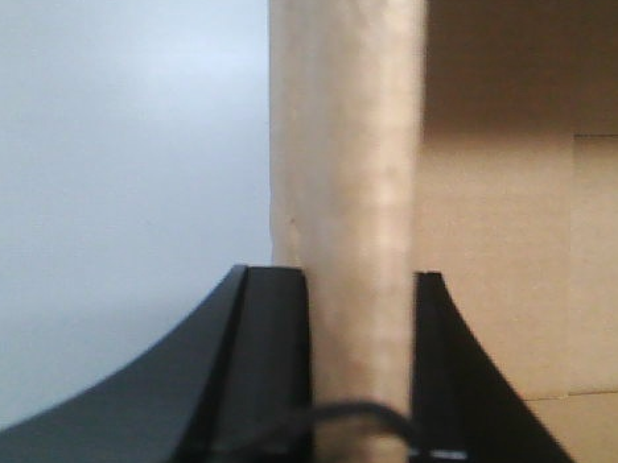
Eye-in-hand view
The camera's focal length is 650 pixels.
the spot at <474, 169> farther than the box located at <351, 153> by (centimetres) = 24
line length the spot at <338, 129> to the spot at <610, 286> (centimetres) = 30
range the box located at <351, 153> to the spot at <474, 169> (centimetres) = 26
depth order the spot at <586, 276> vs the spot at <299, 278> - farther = spot at <586, 276>
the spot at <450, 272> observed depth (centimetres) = 33
